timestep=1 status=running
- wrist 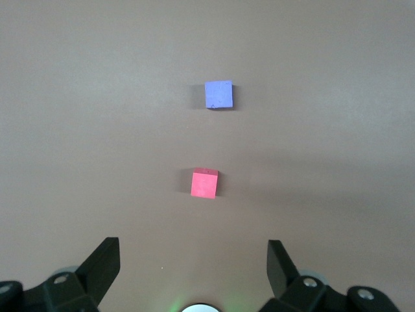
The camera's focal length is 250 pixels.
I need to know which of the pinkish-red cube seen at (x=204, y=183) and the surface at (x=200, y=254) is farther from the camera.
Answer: the surface at (x=200, y=254)
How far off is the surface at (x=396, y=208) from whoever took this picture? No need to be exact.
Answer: about 26 inches
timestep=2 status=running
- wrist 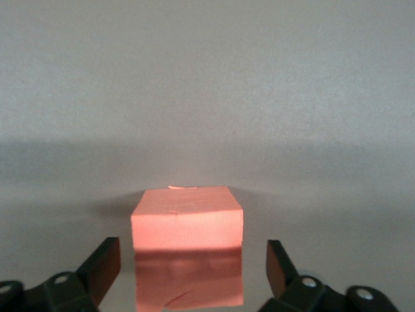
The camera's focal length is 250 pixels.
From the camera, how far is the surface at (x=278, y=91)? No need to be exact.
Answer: about 7 inches
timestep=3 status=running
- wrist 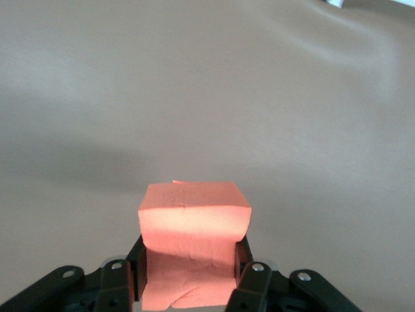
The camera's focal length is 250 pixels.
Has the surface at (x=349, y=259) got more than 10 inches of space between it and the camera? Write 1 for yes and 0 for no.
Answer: 1
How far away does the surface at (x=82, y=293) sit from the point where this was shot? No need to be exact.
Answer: about 4 inches
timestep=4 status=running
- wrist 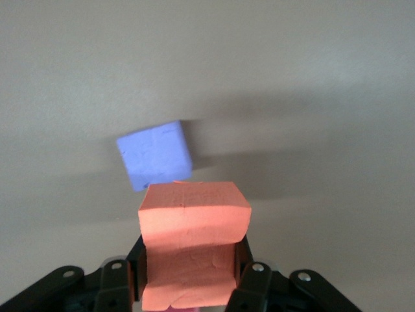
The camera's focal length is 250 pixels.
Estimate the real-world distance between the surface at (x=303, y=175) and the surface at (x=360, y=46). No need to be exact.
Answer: about 7 inches
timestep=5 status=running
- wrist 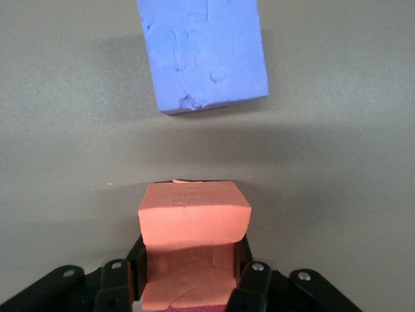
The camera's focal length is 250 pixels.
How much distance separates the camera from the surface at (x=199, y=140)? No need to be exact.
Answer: about 8 inches
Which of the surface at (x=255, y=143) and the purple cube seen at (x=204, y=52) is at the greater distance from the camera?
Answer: the surface at (x=255, y=143)
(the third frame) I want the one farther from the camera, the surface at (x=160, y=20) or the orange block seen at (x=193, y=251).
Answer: the surface at (x=160, y=20)
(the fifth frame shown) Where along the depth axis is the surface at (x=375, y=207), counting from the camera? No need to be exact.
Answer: about 9 inches
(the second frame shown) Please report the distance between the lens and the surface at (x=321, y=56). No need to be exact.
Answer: about 8 inches
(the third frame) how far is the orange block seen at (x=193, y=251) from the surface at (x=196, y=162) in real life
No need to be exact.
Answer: about 10 inches
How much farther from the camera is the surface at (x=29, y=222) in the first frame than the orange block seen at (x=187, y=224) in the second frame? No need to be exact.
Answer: 23 inches
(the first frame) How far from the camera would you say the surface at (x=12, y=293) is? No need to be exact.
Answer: about 4 inches
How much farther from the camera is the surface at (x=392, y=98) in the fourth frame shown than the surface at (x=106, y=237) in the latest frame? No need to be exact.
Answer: 4 inches
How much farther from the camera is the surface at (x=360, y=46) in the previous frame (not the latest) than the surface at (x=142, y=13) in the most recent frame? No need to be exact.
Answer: 7 inches
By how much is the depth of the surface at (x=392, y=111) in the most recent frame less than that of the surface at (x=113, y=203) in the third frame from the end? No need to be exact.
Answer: 7 inches
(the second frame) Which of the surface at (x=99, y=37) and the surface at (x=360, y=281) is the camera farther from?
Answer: the surface at (x=360, y=281)
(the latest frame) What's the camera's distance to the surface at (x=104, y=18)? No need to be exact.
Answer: about 7 inches
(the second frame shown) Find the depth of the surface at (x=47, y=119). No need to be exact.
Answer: about 7 inches
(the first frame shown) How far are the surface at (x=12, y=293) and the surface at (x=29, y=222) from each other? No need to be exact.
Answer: about 30 inches
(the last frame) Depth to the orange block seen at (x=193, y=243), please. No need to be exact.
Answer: about 6 inches
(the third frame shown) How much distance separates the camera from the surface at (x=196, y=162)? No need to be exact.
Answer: about 15 inches
